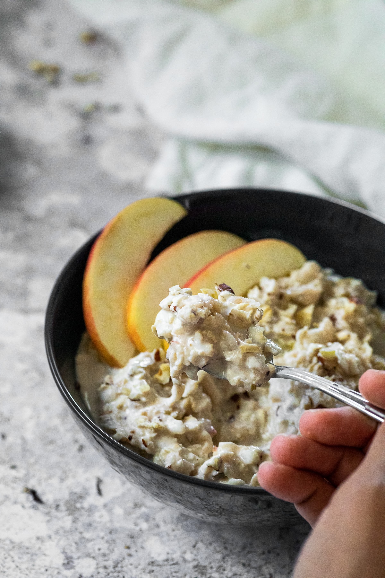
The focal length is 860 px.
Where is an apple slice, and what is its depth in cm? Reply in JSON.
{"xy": [122, 272], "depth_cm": 34.3}
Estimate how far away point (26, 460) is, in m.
0.34
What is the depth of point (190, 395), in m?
0.30
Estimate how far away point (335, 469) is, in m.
0.28
